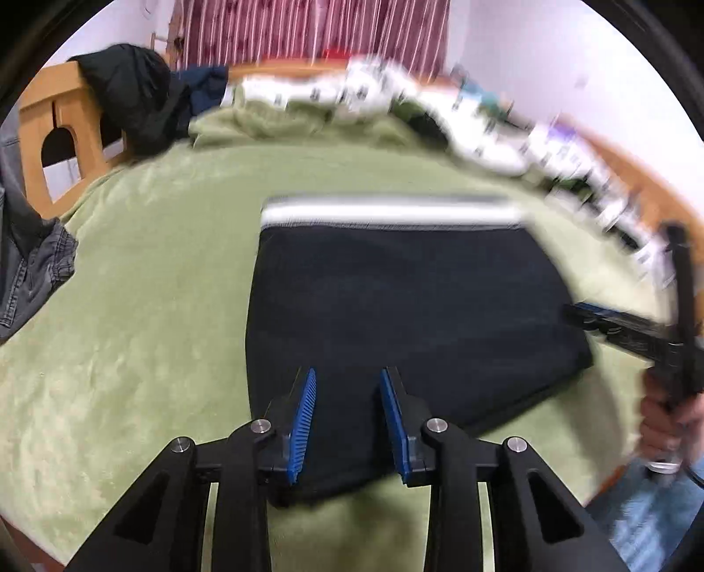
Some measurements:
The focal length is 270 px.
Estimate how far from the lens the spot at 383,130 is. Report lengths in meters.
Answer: 0.639 m
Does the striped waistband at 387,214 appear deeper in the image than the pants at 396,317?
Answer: Yes
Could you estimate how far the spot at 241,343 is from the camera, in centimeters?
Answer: 19.2 cm
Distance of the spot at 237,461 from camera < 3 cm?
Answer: No
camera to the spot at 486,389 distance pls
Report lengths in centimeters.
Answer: 14.5 cm
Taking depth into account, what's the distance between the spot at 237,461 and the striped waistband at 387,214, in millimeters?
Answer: 266 mm
